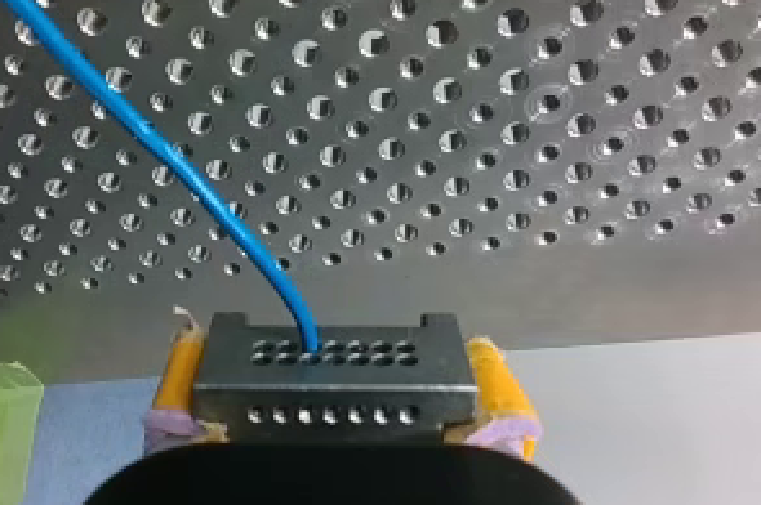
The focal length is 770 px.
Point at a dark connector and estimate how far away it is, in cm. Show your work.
Location: (331, 392)
Opposite edges: (194, 376), (476, 379)
Span in pixels = √((476 - 194)² + (379 - 376)²) = 282 px
True span ≈ 3.9 cm
Depth = focal length × true span / span in pixels = 770 × 3.9 / 282 = 10.6 cm
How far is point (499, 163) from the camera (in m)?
0.260
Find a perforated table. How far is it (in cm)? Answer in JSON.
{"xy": [602, 109], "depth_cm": 24.3}
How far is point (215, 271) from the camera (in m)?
0.307
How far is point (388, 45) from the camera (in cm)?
23.2
